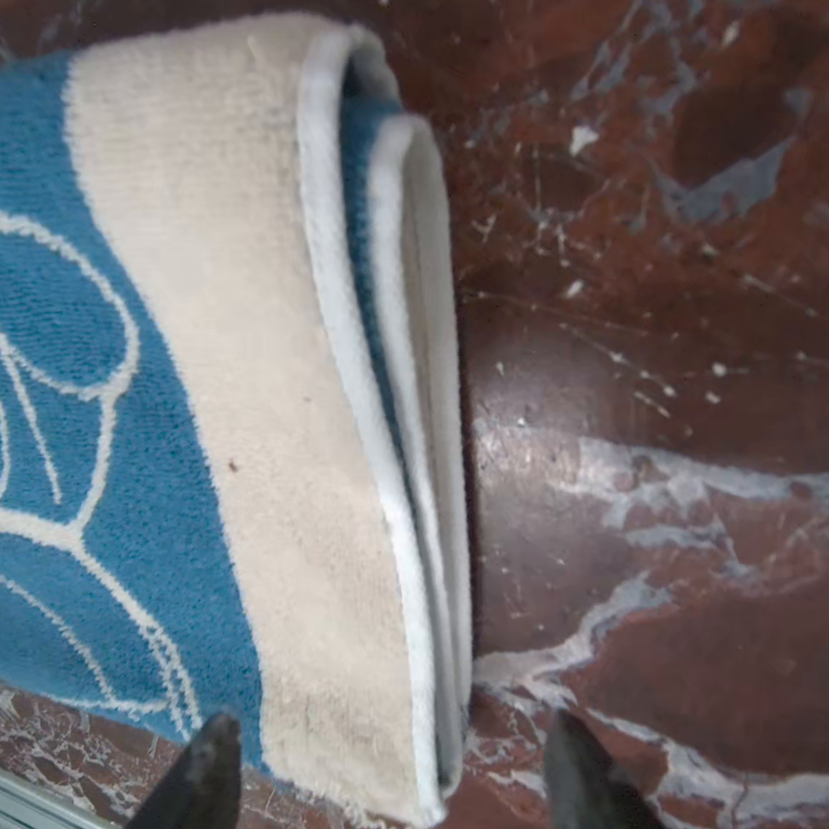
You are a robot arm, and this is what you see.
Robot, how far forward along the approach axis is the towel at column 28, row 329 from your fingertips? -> ~7.0 centimetres
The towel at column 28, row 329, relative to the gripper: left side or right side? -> left
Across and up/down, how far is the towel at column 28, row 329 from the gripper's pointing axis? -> 8.3 centimetres to the left, then 4.2 centimetres up
